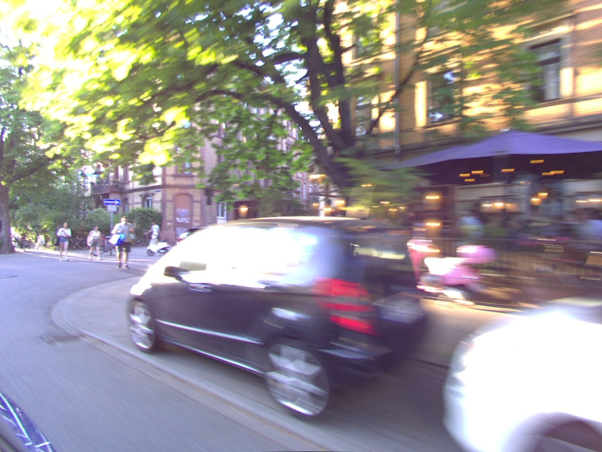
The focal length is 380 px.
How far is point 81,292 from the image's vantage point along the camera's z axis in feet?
30.1

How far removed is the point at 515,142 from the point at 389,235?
6.29 metres

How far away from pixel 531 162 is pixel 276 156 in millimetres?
8967

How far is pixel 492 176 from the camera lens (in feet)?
38.3

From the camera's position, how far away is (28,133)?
18.0 m

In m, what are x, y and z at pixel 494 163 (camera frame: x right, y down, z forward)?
(5.76, -1.81, 11.00)

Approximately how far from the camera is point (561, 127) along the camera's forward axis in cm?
1170

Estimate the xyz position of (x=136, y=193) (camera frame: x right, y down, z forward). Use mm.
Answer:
(-13871, -2639, 32043)

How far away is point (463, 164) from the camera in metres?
10.0

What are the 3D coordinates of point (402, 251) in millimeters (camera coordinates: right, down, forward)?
(882, 218, 3222)

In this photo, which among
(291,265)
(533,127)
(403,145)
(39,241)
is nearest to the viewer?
(291,265)

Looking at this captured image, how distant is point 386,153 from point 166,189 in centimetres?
1931

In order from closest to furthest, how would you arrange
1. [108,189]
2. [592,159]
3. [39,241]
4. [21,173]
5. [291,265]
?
[291,265]
[592,159]
[21,173]
[39,241]
[108,189]

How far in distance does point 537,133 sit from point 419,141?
22.4 ft

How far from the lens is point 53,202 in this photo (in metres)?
29.0

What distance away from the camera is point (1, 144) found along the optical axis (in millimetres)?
20106

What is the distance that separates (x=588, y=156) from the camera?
909 centimetres

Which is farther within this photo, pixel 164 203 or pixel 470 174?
pixel 164 203

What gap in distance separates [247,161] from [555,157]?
1115 centimetres

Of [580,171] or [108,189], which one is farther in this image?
[108,189]

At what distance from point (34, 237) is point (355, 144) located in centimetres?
2632

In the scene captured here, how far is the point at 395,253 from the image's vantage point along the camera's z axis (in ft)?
10.6
